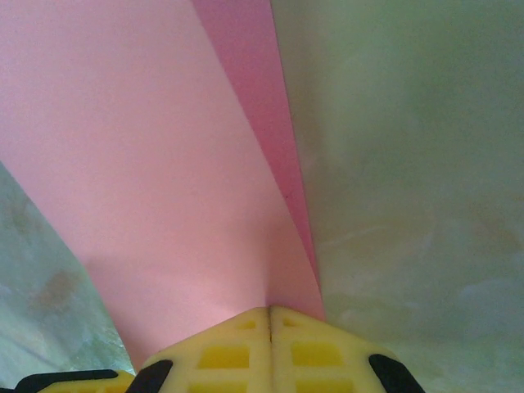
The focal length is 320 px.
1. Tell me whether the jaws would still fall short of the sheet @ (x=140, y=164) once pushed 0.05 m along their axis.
Nope.
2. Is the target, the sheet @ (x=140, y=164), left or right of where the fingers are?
Left.
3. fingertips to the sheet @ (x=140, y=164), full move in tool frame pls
Left: 0.040 m, up: 0.041 m and forward: 0.023 m.
